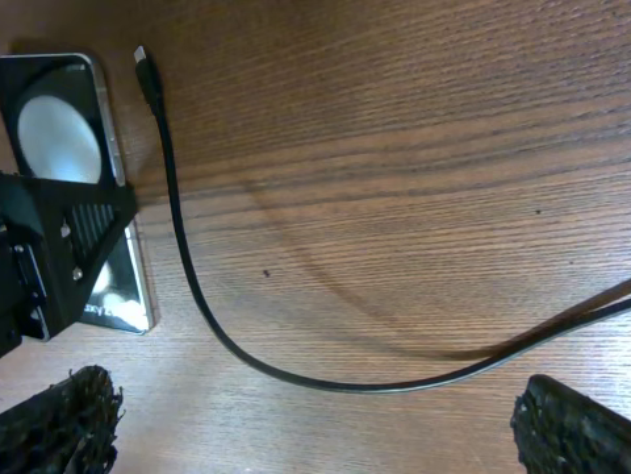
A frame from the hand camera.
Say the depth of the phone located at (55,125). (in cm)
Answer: 24.4 centimetres
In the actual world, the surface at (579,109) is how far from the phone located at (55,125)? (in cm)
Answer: 26.3 centimetres
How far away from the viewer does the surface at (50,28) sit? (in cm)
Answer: 22.7 centimetres
